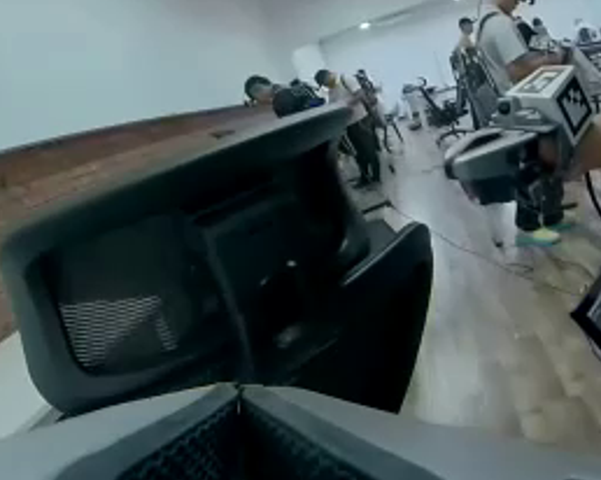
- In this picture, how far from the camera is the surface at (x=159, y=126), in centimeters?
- Roughly 222.1 cm.
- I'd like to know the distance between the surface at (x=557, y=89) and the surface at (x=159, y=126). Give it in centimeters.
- Roughly 234.8 cm.
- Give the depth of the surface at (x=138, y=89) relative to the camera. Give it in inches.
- Roughly 76.1 in.
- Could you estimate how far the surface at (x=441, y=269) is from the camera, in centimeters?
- Roughly 216.1 cm.
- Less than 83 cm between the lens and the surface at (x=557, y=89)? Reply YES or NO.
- YES.
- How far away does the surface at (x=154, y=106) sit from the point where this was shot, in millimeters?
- Roughly 2080 mm.
